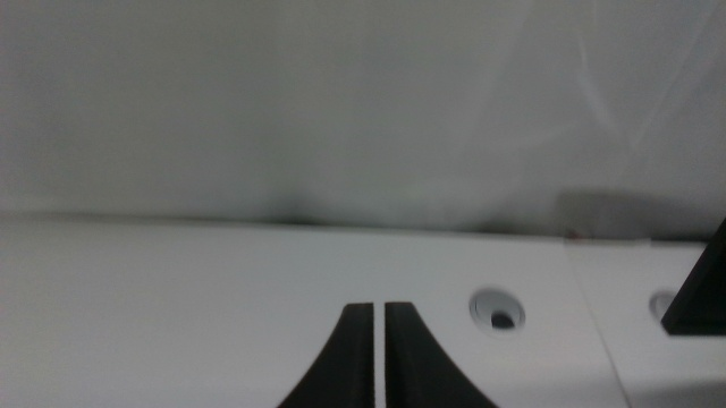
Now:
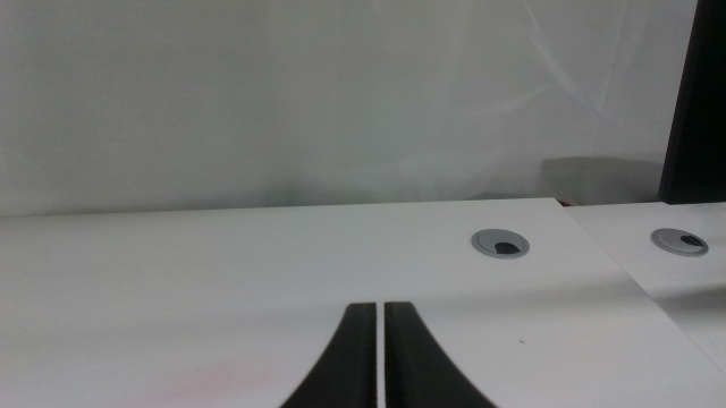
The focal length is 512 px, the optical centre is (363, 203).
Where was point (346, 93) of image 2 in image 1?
[361, 130]
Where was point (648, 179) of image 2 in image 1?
[665, 219]
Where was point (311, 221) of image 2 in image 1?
[311, 258]
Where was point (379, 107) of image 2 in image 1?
[394, 143]
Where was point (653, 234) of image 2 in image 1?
[653, 298]
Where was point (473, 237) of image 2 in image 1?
[472, 299]
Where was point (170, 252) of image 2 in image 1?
[168, 291]
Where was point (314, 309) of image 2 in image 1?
hidden
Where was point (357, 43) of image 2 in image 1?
[378, 85]
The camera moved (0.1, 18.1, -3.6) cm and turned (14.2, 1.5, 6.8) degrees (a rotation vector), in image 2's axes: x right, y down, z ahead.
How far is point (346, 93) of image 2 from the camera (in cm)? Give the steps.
Same point in image 1: (361, 130)
Lens distortion: small
Corrected for the turn = (361, 130) rotated by (-14.2, -1.5, -6.8) degrees = (347, 259)
Parallax in y = 259 − 93 = 166 px
Pixels from centre = 259 − 203 = 56 px
Depth = (focal length × move down − pixels from centre × move ahead) ÷ parallax = (512 × 18.1 − 56 × (-3.6)) ÷ 166 = (9267.2 − (-201.6)) ÷ 166 = 9468.8 ÷ 166 = 57.0 cm
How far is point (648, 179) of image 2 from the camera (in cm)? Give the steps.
Same point in image 1: (665, 219)
Lens distortion: small
Corrected for the turn = (665, 219) rotated by (-14.2, -1.5, -6.8) degrees = (663, 312)
Parallax in y = 312 − 179 = 133 px
Pixels from centre = 312 − 203 = 109 px
Depth = (focal length × move down − pixels from centre × move ahead) ÷ parallax = (512 × 18.1 − 109 × (-3.6)) ÷ 133 = (9267.2 − (-392.4)) ÷ 133 = 9659.6 ÷ 133 = 72.6 cm
